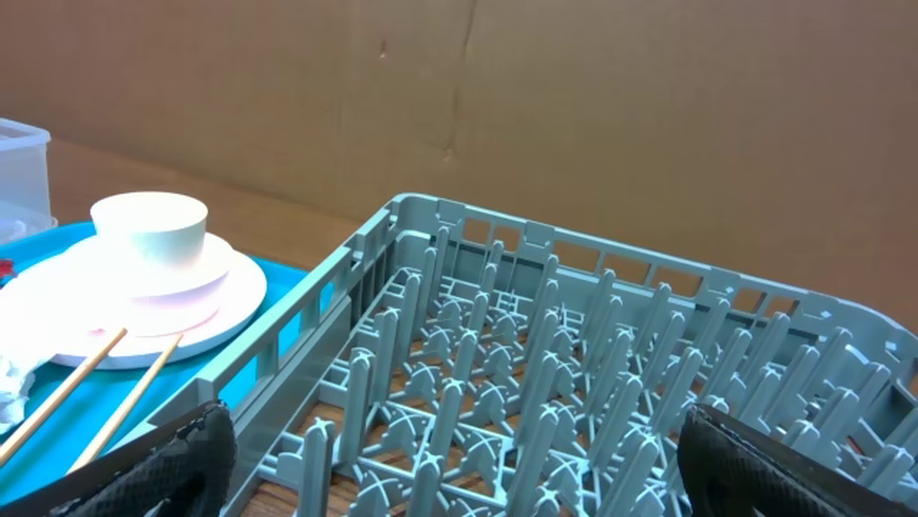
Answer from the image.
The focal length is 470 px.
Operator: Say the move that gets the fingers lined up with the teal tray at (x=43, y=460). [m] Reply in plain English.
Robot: Relative to where the gripper currently aims, the teal tray at (x=43, y=460) lies 0.233 m to the left and 0.142 m down.
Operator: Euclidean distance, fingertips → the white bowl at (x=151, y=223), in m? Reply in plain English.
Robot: The gap between the jaw tips and the white bowl at (x=151, y=223) is about 0.337 m.
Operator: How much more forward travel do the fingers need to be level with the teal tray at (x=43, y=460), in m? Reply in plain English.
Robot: Only counting the approach direction, the teal tray at (x=43, y=460) is forward of the fingertip plane by 0.116 m.
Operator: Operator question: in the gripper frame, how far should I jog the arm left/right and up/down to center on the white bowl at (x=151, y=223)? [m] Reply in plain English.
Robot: To center the white bowl at (x=151, y=223) on the tool axis, the gripper moves 0.225 m to the left and 0.048 m down.
